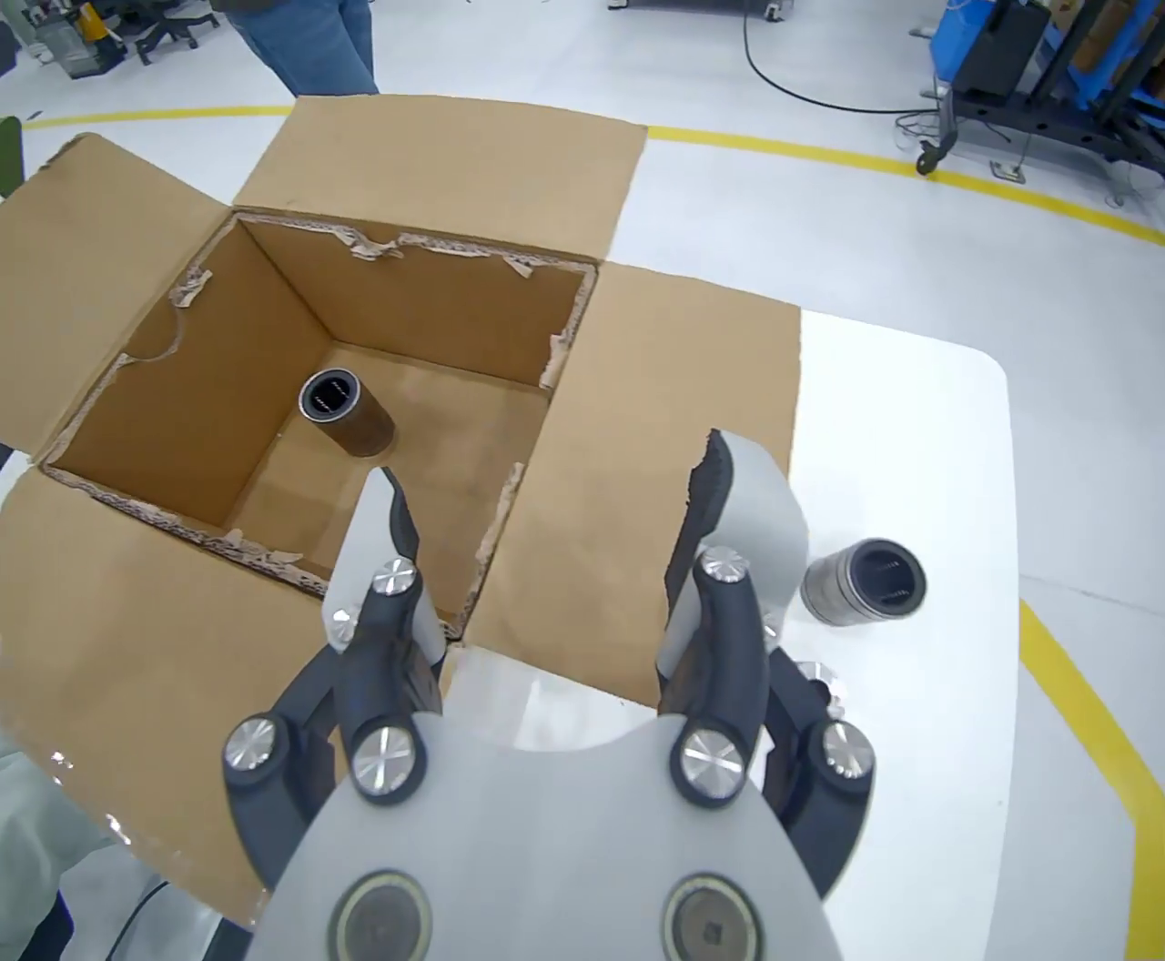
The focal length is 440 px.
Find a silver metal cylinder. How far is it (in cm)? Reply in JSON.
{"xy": [876, 579], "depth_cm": 26.9}
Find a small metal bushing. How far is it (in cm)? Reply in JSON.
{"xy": [333, 399], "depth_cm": 36.8}
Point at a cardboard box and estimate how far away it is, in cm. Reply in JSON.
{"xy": [426, 245], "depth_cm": 29.4}
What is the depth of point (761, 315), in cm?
24.0
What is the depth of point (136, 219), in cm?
28.9
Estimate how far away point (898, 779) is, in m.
0.271
